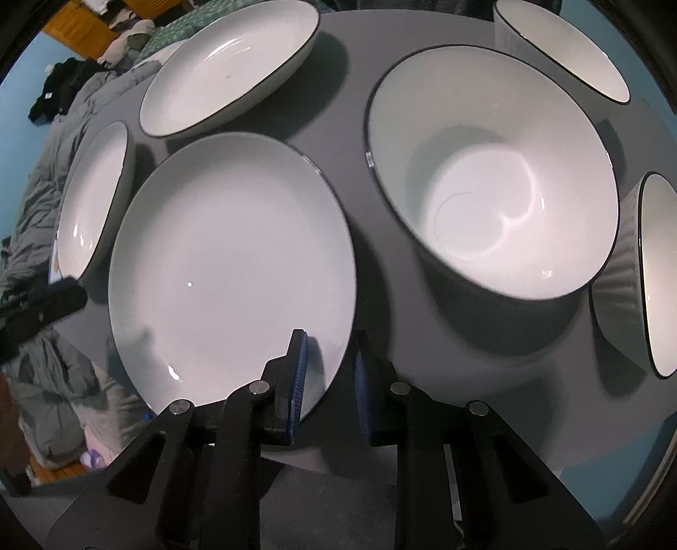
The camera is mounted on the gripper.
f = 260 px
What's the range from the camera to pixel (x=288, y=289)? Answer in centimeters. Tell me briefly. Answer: Roughly 13.3 cm from the viewpoint.
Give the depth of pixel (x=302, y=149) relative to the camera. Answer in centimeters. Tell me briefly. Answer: Approximately 15.2 cm.
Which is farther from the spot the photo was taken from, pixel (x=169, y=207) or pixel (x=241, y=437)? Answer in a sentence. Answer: Pixel (x=169, y=207) is the farther one.
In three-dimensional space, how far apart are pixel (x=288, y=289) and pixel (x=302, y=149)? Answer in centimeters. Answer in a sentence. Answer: I'd say 8.9 cm.
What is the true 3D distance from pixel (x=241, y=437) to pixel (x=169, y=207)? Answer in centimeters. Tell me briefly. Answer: About 15.6 cm apart.
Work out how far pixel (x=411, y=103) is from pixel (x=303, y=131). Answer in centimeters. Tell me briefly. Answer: Around 7.9 cm.
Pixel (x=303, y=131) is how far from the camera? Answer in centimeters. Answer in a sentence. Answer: It's about 15.4 cm away.
